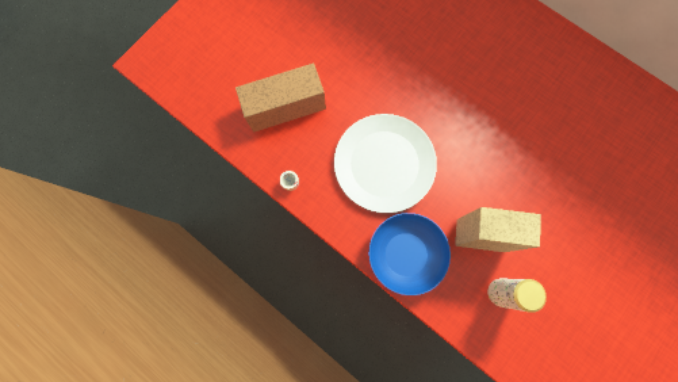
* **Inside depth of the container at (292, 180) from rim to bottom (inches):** 1.0
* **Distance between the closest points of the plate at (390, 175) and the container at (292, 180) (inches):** 3.0
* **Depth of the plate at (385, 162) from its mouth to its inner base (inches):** 0.5
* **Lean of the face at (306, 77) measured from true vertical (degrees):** 90
